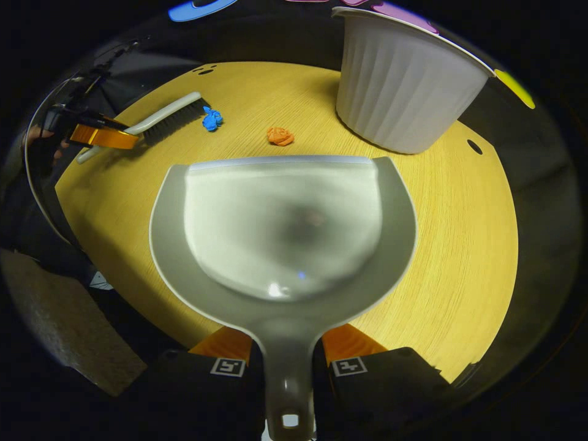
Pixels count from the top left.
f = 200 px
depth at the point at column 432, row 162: 25.6 centimetres
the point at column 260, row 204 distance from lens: 17.6 centimetres
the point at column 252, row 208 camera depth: 17.5 centimetres
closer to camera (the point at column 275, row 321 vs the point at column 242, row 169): the point at column 275, row 321
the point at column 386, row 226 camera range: 16.0 centimetres
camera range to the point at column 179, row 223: 16.2 centimetres
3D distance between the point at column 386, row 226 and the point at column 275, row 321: 12.7 centimetres
